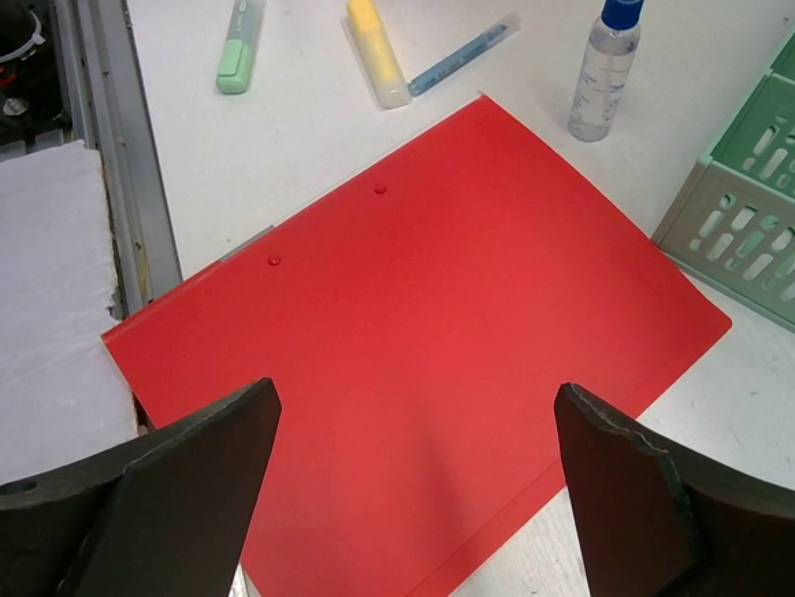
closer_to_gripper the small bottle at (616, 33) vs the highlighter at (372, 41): small bottle
